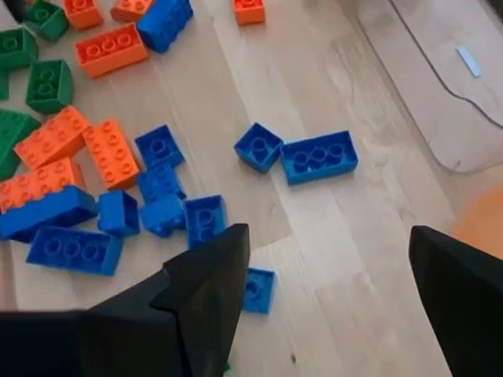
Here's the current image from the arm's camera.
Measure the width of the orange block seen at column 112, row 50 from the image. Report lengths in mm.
The width of the orange block seen at column 112, row 50 is 38 millimeters.
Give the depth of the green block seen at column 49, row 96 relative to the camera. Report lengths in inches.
The green block seen at column 49, row 96 appears at a camera distance of 13.8 inches.
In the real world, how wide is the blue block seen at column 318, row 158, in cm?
The blue block seen at column 318, row 158 measures 3.7 centimeters across.
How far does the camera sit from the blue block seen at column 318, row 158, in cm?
In camera coordinates, the blue block seen at column 318, row 158 has a depth of 33.9 centimeters.
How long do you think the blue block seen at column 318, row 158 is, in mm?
In the real world, the longest dimension of the blue block seen at column 318, row 158 is about 65 millimeters.
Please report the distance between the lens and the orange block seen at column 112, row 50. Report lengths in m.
The orange block seen at column 112, row 50 lies at roughly 0.370 meters from the camera.
